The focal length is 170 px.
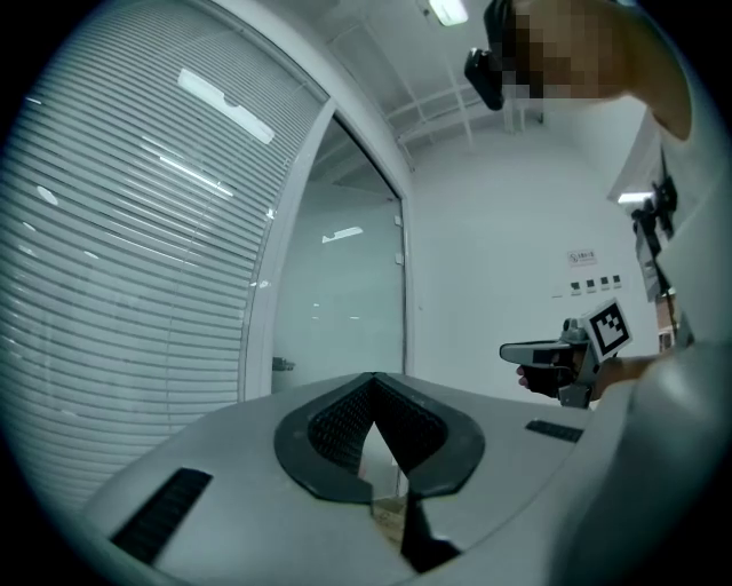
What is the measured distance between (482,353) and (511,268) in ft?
2.25

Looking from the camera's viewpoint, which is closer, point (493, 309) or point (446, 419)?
point (446, 419)

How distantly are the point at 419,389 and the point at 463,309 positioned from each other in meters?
1.38

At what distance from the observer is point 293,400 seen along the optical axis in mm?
67

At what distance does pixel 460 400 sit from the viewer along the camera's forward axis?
0.06 metres

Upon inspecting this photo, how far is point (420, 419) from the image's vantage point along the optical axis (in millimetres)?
62

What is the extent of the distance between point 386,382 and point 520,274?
1.51m

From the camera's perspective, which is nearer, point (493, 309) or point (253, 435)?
point (253, 435)

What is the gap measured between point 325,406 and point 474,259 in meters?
1.55

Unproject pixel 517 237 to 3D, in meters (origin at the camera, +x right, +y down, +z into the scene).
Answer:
(1.215, -0.419, 1.105)

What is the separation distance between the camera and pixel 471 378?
1084 millimetres

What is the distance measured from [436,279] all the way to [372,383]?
1.46 m

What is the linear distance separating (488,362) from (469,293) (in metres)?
0.54

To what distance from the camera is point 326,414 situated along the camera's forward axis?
61mm

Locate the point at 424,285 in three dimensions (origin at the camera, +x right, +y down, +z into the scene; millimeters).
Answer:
(508, -34, 1468)

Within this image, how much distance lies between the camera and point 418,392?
0.248 ft

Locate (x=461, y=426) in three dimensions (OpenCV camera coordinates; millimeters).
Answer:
(33, 48, 46)

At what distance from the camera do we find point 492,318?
111.1 cm

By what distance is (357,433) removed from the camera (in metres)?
0.08

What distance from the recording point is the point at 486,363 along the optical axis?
1.06m
